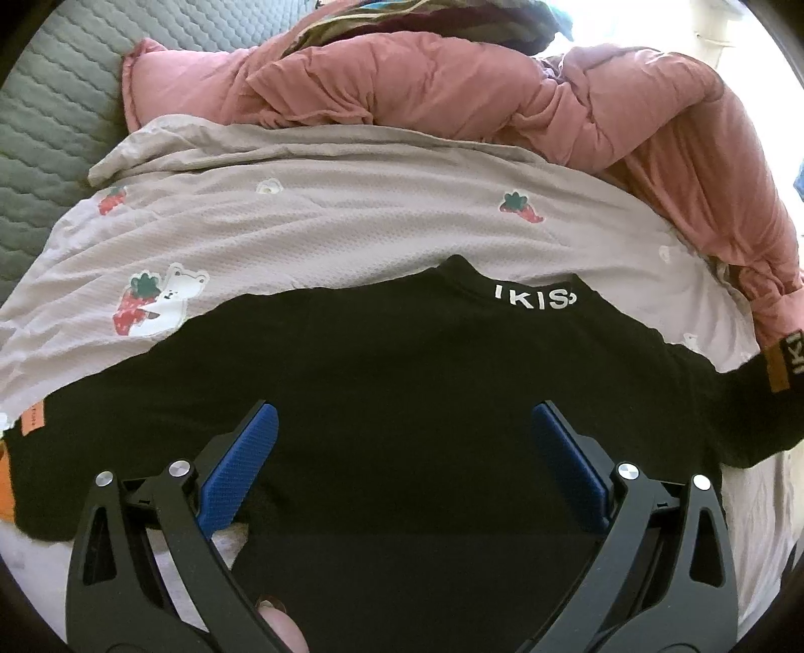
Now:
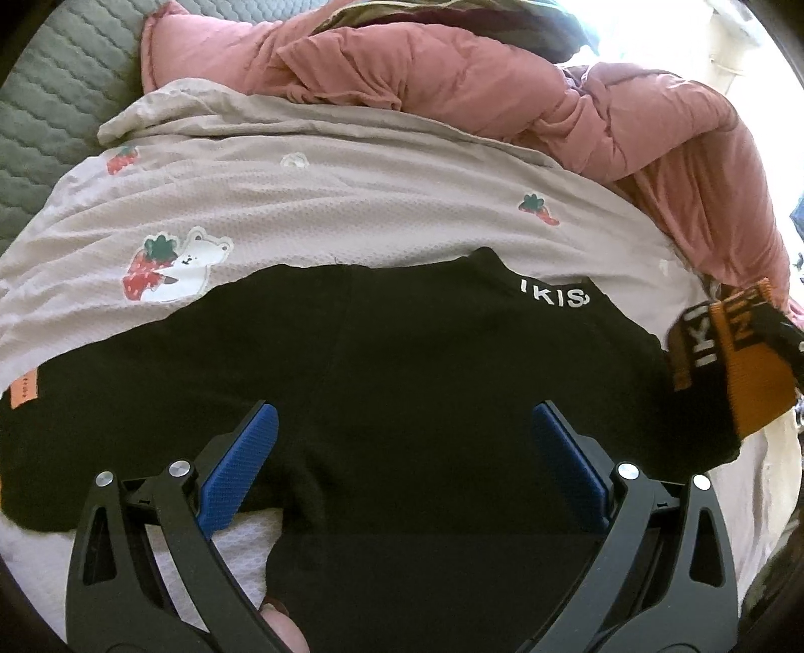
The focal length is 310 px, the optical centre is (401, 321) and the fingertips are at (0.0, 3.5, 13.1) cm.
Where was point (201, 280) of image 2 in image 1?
[179, 314]
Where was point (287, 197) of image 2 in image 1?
[259, 224]
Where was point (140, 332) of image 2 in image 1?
[128, 363]
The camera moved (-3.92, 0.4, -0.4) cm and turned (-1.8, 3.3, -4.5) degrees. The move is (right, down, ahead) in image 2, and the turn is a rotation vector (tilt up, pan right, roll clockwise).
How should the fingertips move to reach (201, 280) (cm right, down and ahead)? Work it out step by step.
Same point in image 1: (179, 314)
Lens distortion: too large to triangulate
Depth ≈ 19.7 cm
Right of the camera ≈ -15.1 cm
Down from the camera ≈ -3.1 cm
From the fingertips = (right, down, depth) - fingertips = (-15.1, -3.1, 19.7) - (0.0, 3.5, 13.1) = (-15.1, -6.6, 6.6) cm
Between the fingers? no
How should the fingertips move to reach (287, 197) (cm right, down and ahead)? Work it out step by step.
Same point in image 1: (259, 224)
Lens distortion: too large to triangulate
Depth ≈ 26.8 cm
Right of the camera ≈ -11.1 cm
Down from the camera ≈ -12.0 cm
From the fingertips = (right, down, depth) - fingertips = (-11.1, -12.0, 26.8) - (0.0, 3.5, 13.1) = (-11.1, -15.5, 13.7) cm
Between the fingers? no
